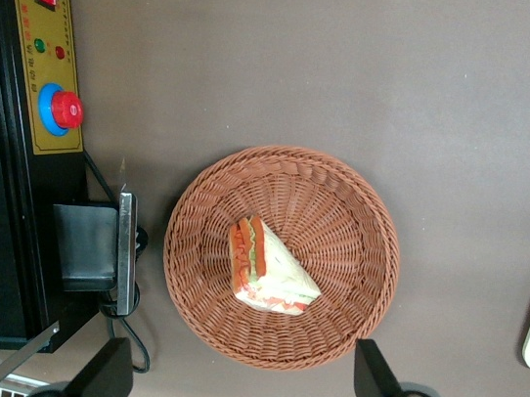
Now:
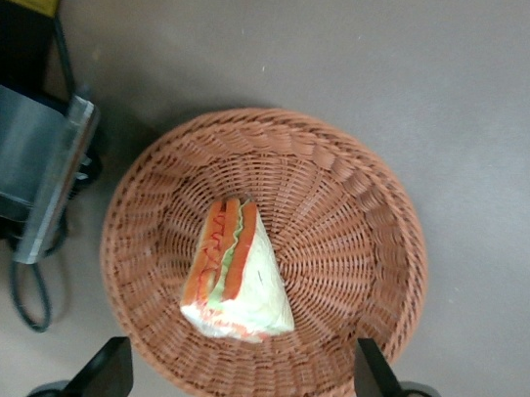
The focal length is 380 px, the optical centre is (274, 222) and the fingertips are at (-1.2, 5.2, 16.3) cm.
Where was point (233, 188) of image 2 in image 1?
[239, 212]
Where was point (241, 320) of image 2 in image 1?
[278, 292]
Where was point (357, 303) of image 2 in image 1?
[357, 257]
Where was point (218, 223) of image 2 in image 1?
[238, 238]
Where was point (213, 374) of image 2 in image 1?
[278, 348]
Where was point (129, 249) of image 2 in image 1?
[187, 282]
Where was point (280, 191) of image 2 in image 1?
[271, 201]
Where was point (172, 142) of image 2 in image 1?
[188, 197]
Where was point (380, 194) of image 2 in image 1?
[335, 175]
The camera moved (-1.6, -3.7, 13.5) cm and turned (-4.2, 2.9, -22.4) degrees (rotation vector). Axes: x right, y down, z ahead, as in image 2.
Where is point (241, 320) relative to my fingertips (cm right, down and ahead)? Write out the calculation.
Match in image 1: (278, 292)
Lens distortion: small
With the camera's turn undone = (278, 292) rotated by (4.2, -2.9, 22.4) degrees = (238, 257)
Disparity in y = 257 - 320 = -63 px
Pixels from centre = 257 - 222 = 35 px
Depth = (focal length · move down - pixels from centre · move ahead) / disparity = (380 · (-3.7) - 35 · 13.5) / (-63) = (-1406 - 472.5) / (-63) = -1878.5 / (-63) = 29.8 cm
Right of the camera = (x - centre x) · depth / focal length = (241 - 274) · 29.8 / 380 = -2.6 cm
Down from the camera = (y - centre y) · depth / focal length = (320 - 222) · 29.8 / 380 = 7.7 cm
Offset = (right, down, depth) - fingertips = (-2.6, 7.7, 29.8) - (-1.2, 5.2, 16.3) = (-1.4, 2.5, 13.5) cm
Between the fingers? no
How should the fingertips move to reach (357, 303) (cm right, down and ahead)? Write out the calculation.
Match in image 1: (357, 257)
Lens distortion: small
With the camera's turn undone = (357, 257) rotated by (4.2, -2.9, 22.4) degrees = (323, 254)
Disparity in y = 254 - 303 = -49 px
Pixels from centre = 254 - 222 = 32 px
Depth = (focal length · move down - pixels from centre · move ahead) / disparity = (380 · (-3.7) - 32 · 13.5) / (-49) = (-1406 - 432) / (-49) = -1838 / (-49) = 37.5 cm
Right of the camera = (x - centre x) · depth / focal length = (357 - 274) · 37.5 / 380 = 8.2 cm
Down from the camera = (y - centre y) · depth / focal length = (303 - 222) · 37.5 / 380 = 8.0 cm
Offset = (right, down, depth) - fingertips = (8.2, 8.0, 37.5) - (-1.2, 5.2, 16.3) = (9.4, 2.8, 21.2) cm
Between the fingers? no
